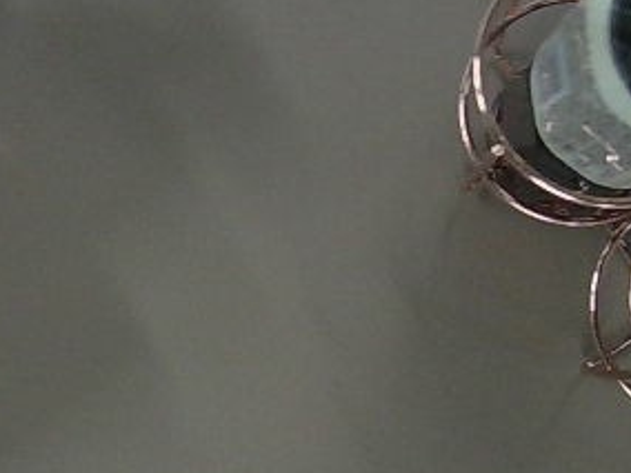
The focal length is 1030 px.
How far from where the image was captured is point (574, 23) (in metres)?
0.283

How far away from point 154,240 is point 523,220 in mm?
150

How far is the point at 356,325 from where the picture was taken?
415 millimetres

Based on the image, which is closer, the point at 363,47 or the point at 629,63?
the point at 629,63

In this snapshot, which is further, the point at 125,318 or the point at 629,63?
the point at 125,318

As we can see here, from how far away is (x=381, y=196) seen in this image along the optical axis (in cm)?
42.0

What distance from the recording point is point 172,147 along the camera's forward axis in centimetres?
42.3

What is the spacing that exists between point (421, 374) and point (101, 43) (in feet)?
0.617

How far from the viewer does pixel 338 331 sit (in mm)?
415

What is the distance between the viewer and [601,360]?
0.412 metres

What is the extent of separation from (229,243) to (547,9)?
6.40 inches

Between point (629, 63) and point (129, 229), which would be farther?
point (129, 229)

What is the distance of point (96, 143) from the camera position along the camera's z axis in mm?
423

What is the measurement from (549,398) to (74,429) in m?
0.190

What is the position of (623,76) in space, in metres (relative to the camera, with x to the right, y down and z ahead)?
(0.077, -0.040, 0.258)

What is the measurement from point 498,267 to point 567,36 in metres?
0.147

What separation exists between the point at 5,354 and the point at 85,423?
4.2 cm

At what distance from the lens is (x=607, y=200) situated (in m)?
0.350

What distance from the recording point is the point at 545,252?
0.417 m

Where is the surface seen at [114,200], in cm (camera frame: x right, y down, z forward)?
(-8.2, -1.4, 42.1)

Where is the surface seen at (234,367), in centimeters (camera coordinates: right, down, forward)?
(-3.2, 5.2, 41.4)
